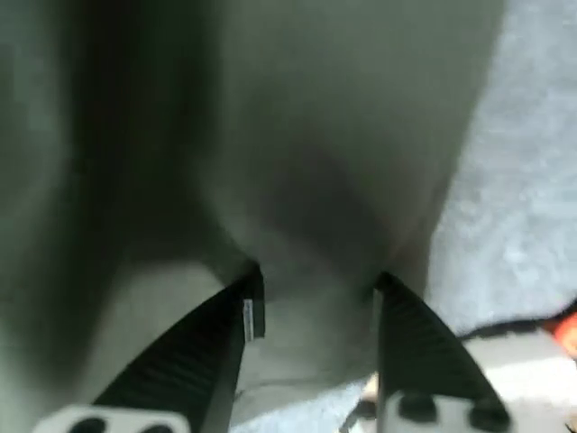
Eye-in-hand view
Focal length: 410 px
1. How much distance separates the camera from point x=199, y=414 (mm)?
79 mm
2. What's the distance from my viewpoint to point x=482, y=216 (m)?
0.129 m
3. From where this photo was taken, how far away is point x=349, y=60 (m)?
0.092 m
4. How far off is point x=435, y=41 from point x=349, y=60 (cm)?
2.0 cm
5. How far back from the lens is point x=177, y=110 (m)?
0.094 m
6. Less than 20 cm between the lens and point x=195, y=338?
yes
